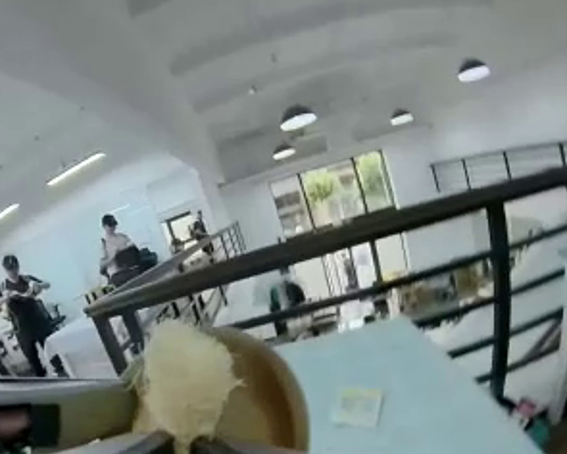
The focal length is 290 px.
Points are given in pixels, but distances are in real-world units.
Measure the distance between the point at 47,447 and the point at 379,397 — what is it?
0.554m

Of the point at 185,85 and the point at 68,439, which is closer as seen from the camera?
the point at 68,439

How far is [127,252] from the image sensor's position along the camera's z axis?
8.571 feet

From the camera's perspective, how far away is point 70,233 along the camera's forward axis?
14.657 ft

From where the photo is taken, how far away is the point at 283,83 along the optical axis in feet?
17.921

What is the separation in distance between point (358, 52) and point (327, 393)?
596.3 centimetres

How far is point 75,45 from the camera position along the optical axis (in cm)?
126.3

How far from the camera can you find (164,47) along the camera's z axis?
3.269m

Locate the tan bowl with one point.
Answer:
(271, 404)

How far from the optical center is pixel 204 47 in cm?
363.6

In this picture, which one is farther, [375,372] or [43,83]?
[43,83]

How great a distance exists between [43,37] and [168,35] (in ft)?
8.601

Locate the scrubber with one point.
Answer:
(181, 378)

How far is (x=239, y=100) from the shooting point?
5.441 m

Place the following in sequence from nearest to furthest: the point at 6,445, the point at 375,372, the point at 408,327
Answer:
the point at 6,445 < the point at 375,372 < the point at 408,327

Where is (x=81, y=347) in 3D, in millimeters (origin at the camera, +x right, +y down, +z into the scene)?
(-1424, 837, 1615)

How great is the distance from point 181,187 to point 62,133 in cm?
218.1

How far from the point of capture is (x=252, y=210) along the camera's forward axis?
6.815 metres

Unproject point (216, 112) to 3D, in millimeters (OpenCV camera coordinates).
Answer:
(-1187, -2233, 5518)
